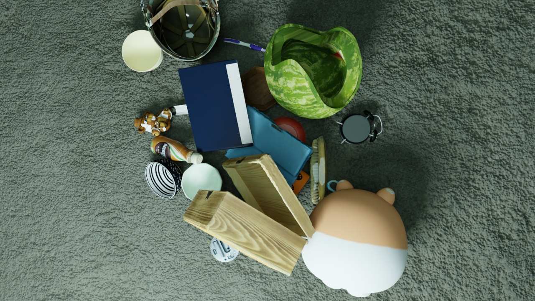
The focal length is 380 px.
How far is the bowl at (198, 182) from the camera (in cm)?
112.2
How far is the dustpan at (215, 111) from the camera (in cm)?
108.4
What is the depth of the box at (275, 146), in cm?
104.9
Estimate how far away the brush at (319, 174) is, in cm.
108.5
